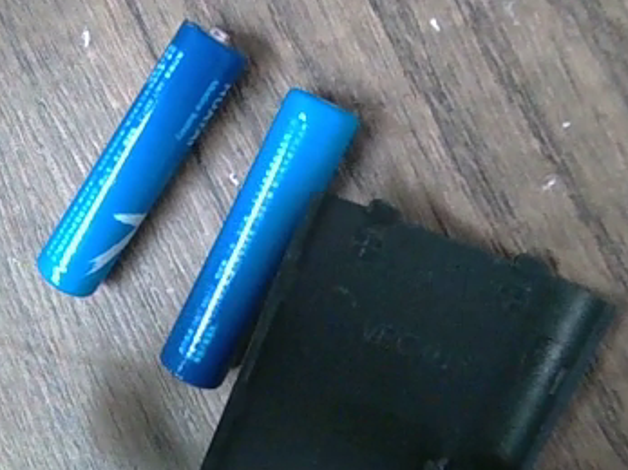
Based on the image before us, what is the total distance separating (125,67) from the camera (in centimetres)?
10.5

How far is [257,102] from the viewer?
10.1cm

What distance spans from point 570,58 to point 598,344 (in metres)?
0.035

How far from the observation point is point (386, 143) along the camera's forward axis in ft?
0.322

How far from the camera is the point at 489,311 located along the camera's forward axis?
0.093 meters

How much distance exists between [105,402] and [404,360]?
4.9 centimetres

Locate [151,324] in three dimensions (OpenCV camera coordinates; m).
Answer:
(-0.025, 0.014, 0.108)

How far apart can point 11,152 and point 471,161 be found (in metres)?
0.071

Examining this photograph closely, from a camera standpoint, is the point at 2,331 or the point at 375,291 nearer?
the point at 375,291

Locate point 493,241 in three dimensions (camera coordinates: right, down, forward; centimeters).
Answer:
(2.3, 0.1, 9.6)

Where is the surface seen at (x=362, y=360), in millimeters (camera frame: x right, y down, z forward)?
(6, 17, 95)

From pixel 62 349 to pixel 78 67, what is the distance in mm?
46

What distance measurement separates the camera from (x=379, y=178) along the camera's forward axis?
0.324 ft

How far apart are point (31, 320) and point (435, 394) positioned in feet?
0.215

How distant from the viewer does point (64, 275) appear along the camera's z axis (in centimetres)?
10.0

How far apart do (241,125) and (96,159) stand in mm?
25

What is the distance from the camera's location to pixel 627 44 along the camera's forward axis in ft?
0.299

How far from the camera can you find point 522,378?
92mm

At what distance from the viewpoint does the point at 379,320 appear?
0.094 meters
